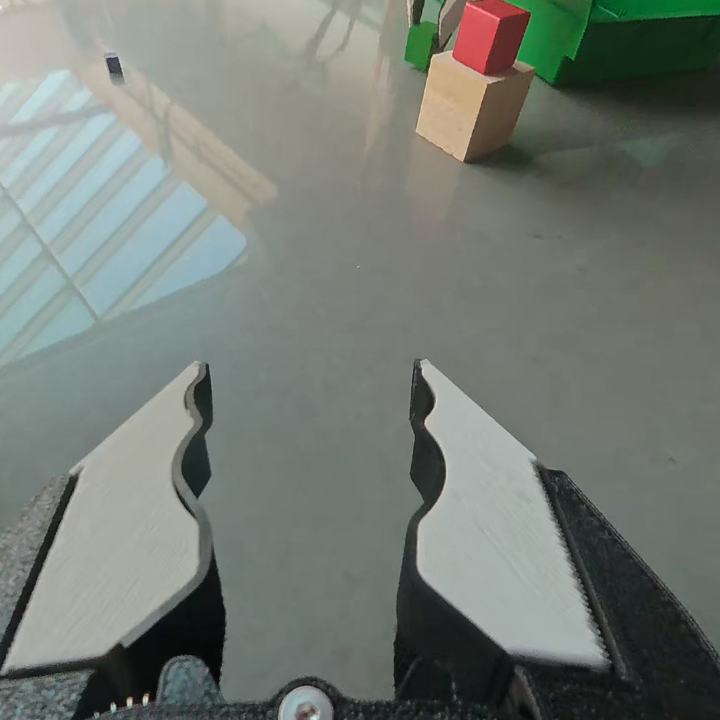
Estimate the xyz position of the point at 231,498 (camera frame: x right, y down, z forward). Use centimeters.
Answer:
(-5.3, 5.7, 18.0)

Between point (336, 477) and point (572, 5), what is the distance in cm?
44.0

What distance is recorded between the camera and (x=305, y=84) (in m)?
0.429

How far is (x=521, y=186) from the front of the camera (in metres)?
0.361

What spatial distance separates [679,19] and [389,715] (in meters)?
0.575

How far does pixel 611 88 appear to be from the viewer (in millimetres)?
486

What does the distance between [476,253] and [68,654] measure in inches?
11.40

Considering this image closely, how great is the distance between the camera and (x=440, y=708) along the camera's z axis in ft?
0.162

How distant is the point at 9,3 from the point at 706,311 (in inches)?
25.56

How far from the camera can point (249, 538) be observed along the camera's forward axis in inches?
6.74

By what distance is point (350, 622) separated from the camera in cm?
15.7

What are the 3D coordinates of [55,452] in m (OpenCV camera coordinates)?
(-0.127, 0.039, 0.182)

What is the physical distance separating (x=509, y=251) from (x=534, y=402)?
11.5cm

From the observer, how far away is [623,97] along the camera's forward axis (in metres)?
0.477

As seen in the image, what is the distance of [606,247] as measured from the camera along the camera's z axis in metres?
0.323

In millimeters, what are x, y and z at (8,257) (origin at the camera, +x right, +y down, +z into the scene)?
(-195, -54, 253)

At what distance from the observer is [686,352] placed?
269mm
